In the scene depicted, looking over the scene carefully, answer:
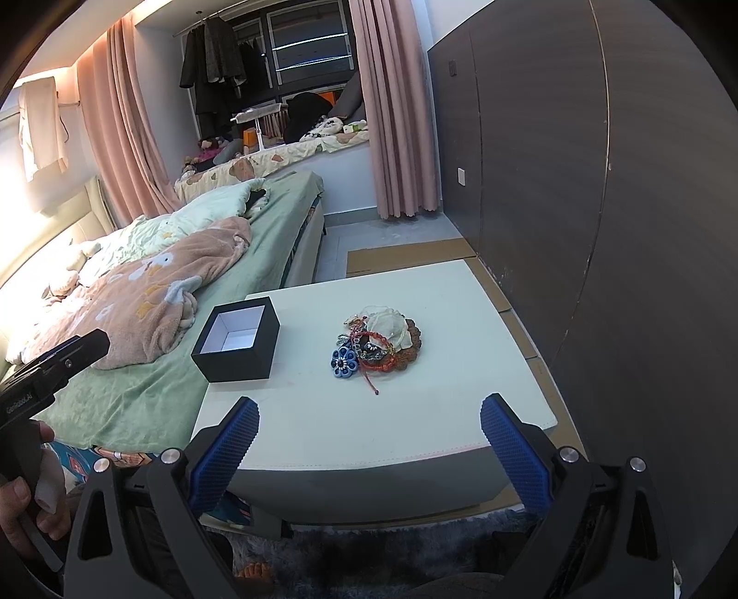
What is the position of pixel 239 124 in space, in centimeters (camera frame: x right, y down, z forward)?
(-123.5, -182.0, 203.8)

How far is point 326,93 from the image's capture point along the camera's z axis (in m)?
1.990

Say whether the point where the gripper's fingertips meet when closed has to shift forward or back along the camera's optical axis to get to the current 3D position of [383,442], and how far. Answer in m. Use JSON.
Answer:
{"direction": "forward", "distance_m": 0.150}

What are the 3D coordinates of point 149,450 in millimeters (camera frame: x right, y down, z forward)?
(-315, 194, 280)

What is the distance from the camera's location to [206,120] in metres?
1.633

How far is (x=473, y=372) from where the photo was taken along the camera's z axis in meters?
0.328

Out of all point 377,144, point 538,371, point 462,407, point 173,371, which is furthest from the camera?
point 377,144

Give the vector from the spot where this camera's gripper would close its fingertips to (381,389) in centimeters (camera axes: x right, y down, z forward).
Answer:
(1.4, 5.3, 20.7)

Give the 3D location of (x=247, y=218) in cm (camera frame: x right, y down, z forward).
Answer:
(-47.9, -38.5, 100.2)

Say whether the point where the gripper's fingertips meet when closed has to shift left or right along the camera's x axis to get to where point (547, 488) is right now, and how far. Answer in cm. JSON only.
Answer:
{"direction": "right", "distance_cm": 4.7}

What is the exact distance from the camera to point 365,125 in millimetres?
1563

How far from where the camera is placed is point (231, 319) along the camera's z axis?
0.444 m

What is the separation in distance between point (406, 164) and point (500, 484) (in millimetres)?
1714

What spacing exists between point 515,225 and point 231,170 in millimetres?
1830

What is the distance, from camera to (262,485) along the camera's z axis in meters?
0.299

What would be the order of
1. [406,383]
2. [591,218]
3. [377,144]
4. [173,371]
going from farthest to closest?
[377,144] → [591,218] → [173,371] → [406,383]

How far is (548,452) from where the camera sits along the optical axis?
0.213ft

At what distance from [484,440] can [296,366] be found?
263mm

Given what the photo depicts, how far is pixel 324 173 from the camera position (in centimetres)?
174.3

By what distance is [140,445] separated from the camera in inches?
11.22

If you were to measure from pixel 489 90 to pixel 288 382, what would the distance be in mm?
1190

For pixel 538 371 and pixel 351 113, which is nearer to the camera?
pixel 538 371

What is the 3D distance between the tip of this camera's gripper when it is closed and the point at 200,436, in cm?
7.8

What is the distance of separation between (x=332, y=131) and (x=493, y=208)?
1.279m

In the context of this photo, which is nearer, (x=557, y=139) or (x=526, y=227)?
(x=557, y=139)

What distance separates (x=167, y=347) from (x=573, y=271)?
3.214 ft
